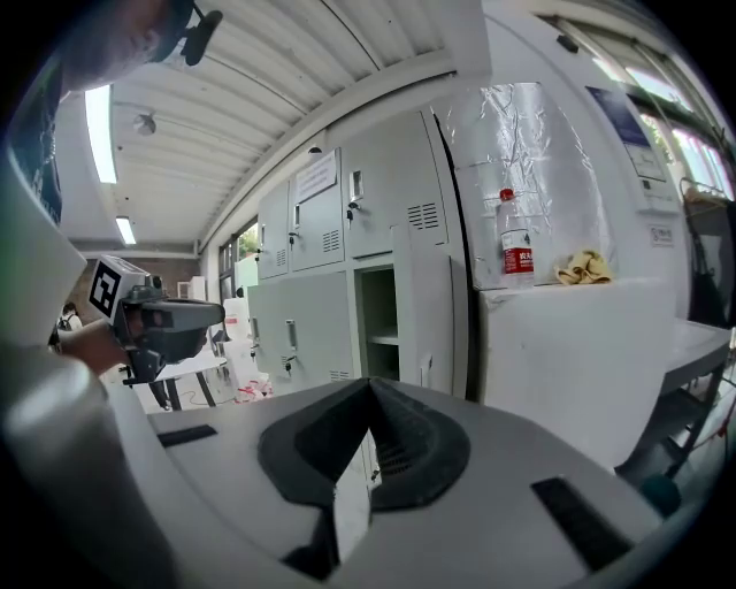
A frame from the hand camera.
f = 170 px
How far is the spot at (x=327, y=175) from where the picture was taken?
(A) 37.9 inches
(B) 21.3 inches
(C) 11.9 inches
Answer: (B)
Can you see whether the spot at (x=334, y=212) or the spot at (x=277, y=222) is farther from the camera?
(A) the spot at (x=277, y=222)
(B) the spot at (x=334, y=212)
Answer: (A)
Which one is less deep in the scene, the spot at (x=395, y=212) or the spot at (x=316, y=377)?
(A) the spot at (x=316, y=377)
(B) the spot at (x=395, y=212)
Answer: (B)
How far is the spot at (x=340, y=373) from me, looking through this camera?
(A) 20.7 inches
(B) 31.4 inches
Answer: (A)
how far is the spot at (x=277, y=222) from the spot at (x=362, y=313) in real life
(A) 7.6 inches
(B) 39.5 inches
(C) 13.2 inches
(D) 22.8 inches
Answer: (D)
